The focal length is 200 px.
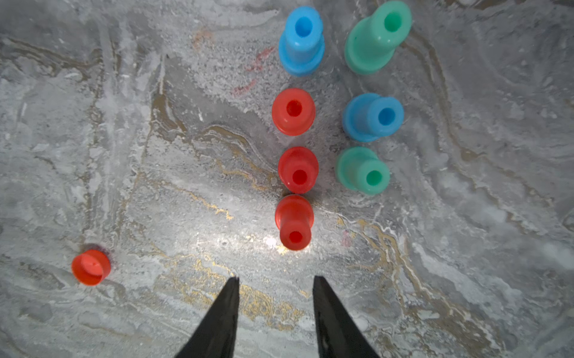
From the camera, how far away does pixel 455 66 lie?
0.120 m

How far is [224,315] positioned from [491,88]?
0.183 meters

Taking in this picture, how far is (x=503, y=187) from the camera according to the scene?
13.2cm

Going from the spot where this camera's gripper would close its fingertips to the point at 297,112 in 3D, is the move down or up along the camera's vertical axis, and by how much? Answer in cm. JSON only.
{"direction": "up", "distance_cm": 8.0}

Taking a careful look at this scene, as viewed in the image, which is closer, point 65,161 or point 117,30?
point 117,30

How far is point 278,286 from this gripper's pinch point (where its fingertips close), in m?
0.071

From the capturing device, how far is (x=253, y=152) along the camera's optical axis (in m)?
0.139

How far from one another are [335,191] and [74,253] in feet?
0.703

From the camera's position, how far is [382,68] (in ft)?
0.404

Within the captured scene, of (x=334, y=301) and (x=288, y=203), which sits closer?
(x=334, y=301)

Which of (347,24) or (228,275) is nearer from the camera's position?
(347,24)

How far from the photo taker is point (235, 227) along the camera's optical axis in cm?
15.1

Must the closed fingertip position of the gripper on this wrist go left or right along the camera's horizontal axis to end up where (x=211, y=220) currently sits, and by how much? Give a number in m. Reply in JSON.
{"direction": "left", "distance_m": 0.050}

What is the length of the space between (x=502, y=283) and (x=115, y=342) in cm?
31.8

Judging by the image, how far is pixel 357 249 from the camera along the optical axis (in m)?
0.148

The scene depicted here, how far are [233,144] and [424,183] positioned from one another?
13.1 centimetres

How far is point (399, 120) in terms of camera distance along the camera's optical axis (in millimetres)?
95

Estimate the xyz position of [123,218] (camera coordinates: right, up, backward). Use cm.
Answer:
(-12.0, -3.2, -15.5)

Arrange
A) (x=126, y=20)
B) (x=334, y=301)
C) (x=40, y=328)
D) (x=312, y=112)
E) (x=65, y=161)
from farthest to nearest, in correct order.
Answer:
(x=40, y=328)
(x=65, y=161)
(x=126, y=20)
(x=312, y=112)
(x=334, y=301)

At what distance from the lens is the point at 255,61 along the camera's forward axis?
127mm

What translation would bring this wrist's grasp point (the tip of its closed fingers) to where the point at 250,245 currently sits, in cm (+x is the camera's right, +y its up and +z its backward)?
(-2.2, 0.1, -5.8)

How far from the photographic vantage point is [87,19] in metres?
0.129

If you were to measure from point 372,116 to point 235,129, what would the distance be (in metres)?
0.084

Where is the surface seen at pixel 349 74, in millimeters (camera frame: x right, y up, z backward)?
(44, 58, -125)

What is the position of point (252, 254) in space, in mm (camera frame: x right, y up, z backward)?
(-20, -57, -154)

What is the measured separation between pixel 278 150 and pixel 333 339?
0.099 metres

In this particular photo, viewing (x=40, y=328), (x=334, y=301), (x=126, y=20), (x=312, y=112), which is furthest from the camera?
(x=40, y=328)
